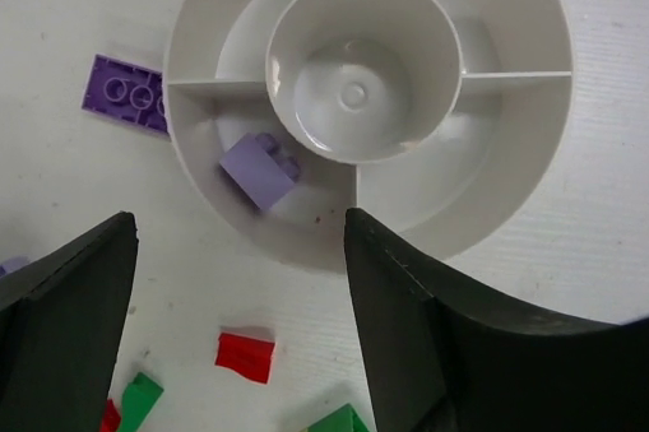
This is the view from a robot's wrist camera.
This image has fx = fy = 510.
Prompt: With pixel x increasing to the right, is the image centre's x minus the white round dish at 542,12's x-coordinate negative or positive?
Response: negative

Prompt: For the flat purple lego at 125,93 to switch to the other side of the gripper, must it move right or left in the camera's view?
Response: right

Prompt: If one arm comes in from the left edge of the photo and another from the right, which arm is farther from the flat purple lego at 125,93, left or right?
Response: right

